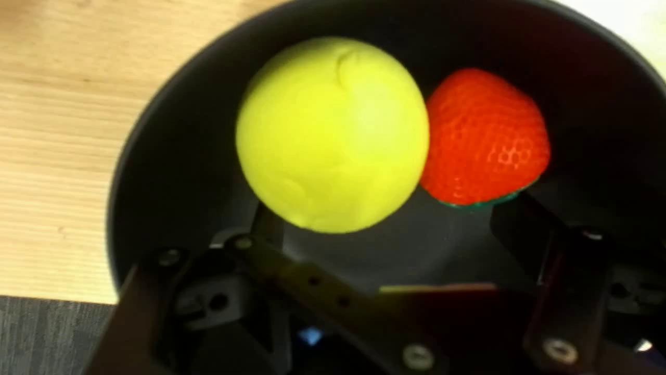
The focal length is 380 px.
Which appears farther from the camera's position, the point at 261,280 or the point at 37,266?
the point at 37,266

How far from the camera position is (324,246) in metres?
0.188

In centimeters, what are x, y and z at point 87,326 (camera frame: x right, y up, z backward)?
(-91.0, -50.6, -140.8)

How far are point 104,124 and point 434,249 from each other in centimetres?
15.8

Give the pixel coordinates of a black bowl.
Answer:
[155,177]

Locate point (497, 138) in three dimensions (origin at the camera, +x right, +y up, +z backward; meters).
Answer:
(0.052, 0.016, -0.121)

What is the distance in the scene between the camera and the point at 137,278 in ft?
0.313

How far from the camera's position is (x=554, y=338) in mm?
71

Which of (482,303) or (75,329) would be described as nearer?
(482,303)

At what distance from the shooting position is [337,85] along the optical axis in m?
0.106

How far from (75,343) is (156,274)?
5.705 ft

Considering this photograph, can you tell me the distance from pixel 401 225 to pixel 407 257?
0.018 m

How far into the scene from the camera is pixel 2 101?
15.5 cm

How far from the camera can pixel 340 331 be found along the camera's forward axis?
0.075 metres

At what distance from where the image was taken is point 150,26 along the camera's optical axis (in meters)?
0.141

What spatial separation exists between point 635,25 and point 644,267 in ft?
0.307

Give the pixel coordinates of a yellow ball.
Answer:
(333, 135)

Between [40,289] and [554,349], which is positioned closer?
[554,349]

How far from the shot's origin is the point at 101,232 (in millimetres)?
184

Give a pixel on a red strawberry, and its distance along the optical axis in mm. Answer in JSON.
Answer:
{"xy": [484, 138], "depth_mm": 121}
